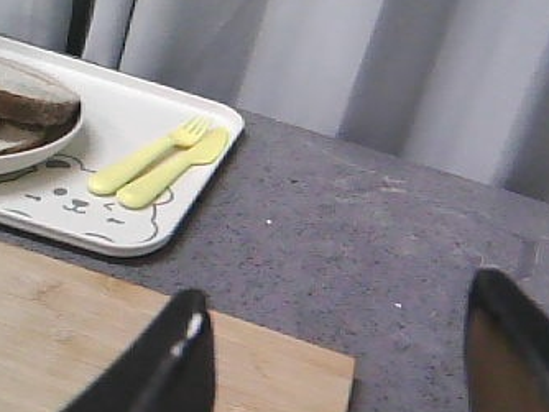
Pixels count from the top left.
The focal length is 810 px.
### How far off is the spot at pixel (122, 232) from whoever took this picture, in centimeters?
54.8 cm from the camera.

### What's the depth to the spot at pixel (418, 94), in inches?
I'd say 30.7 in.

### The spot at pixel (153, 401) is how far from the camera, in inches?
I'd estimate 3.4 in.

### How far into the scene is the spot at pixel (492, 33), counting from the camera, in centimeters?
The depth is 72.4 cm.

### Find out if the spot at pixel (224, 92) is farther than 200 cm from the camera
Nope.

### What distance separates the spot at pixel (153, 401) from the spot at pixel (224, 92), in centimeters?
75.1 cm or so.

